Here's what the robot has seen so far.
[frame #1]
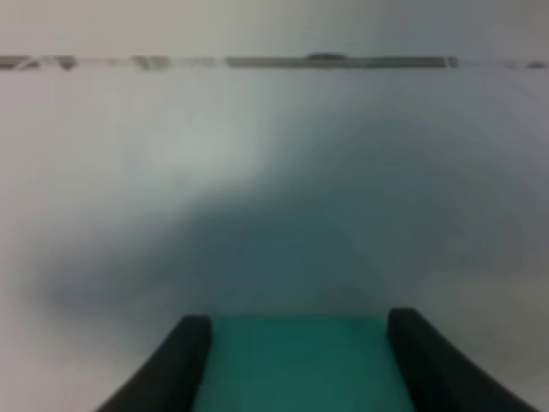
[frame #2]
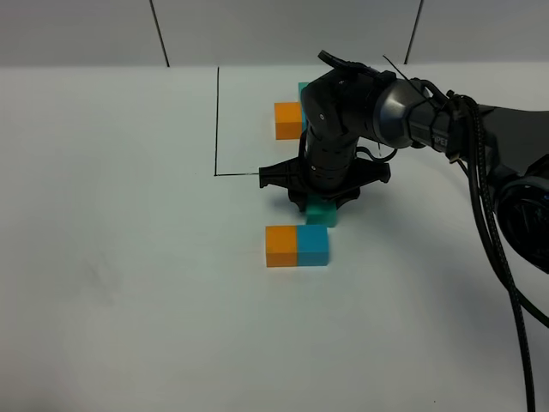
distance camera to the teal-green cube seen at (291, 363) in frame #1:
11.5 cm
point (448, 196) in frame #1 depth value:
12.1 cm
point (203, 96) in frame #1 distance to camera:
11.8 cm
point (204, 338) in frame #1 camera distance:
11.8 cm
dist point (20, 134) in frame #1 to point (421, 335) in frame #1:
10.1 cm
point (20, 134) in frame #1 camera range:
12.2 cm
